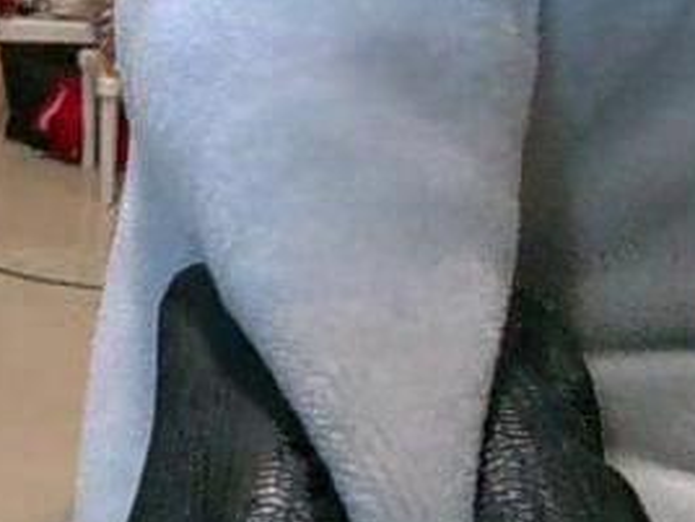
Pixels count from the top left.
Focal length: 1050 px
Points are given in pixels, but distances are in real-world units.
The spot at (442, 42) lies at a distance from the spot at (475, 48) of about 3 millimetres.
The spot at (296, 349) and the spot at (447, 229) sit about 13 millimetres from each other.
The distance separating the spot at (530, 416) and the spot at (242, 258) is roughly 21 millimetres.
Measured from the camera, the spot at (530, 416) is 66 millimetres away.
The depth of the spot at (447, 229) is 71 millimetres.
The estimated depth of the spot at (442, 42) from the camera is 75 millimetres.
The estimated depth of the spot at (242, 258) from the camera is 70 millimetres.
